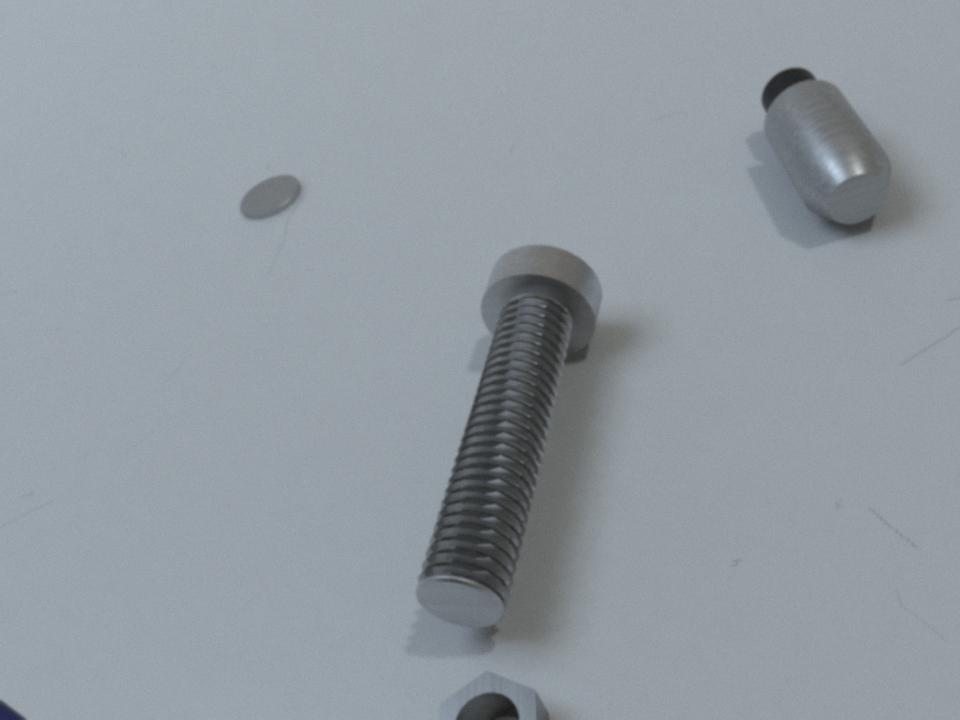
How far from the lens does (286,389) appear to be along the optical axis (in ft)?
0.798

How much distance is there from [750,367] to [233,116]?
234 mm

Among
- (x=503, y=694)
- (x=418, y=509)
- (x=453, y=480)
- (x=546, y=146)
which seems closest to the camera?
(x=503, y=694)

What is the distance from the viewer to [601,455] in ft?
0.648

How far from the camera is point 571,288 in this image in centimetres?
20.5

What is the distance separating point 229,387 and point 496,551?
0.108 meters

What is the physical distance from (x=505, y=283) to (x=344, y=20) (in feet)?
0.742

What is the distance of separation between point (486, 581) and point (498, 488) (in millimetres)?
18

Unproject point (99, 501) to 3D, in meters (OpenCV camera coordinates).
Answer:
(-0.089, 0.033, 0.236)

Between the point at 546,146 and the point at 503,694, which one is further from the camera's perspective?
the point at 546,146

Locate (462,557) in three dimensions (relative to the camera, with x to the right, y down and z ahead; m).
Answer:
(-0.003, 0.033, 0.167)

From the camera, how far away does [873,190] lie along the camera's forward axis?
0.211m

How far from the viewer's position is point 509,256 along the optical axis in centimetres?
21.2

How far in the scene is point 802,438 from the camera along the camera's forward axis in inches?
7.29

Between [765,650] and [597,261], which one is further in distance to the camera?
[597,261]

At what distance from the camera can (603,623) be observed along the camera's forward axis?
0.563ft

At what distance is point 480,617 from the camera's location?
170 mm

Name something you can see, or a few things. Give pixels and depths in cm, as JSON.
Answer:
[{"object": "bolt", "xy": [506, 430], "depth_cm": 18.5}, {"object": "plug", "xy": [825, 147], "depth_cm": 21.2}]
